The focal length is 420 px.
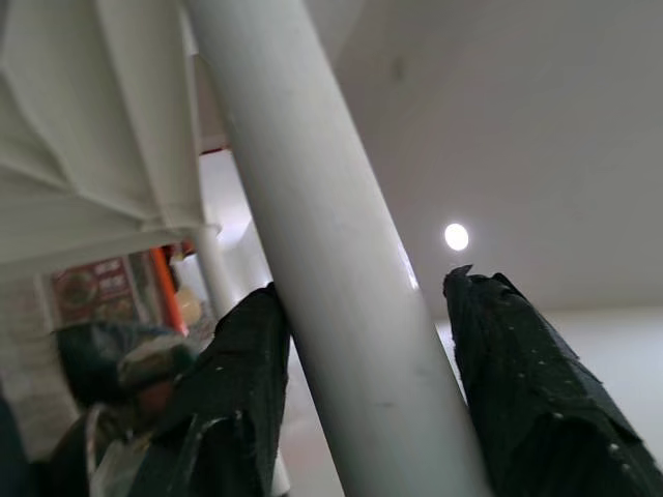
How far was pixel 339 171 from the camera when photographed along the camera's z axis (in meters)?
0.09

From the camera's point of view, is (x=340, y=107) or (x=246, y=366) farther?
(x=340, y=107)

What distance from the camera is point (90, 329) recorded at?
2.994 ft

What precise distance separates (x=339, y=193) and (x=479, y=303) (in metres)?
0.04

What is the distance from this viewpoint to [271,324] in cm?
7.9

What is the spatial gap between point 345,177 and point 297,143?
1.2 centimetres

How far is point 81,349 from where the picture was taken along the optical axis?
0.90m

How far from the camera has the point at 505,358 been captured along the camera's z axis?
0.07 metres

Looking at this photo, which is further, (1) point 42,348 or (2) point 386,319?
(1) point 42,348

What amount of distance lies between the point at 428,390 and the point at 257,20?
3.36 inches

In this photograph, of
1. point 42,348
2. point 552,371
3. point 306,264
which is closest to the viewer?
point 552,371

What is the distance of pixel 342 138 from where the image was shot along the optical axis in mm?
91

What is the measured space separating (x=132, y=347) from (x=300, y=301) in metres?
0.99

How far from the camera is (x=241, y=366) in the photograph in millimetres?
67

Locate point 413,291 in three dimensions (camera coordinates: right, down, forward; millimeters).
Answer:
(17, 10, 88)

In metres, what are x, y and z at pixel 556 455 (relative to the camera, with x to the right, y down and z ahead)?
(0.032, 0.030, 0.060)

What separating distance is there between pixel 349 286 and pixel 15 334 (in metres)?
1.04

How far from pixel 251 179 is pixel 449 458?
67 millimetres

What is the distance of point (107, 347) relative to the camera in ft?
3.01

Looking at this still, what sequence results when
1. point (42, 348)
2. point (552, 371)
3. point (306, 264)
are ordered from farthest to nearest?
point (42, 348), point (306, 264), point (552, 371)

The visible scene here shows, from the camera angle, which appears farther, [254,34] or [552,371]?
[254,34]

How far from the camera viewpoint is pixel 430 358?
0.08 metres

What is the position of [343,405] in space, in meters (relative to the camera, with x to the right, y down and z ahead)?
(0.002, 0.031, 0.081)
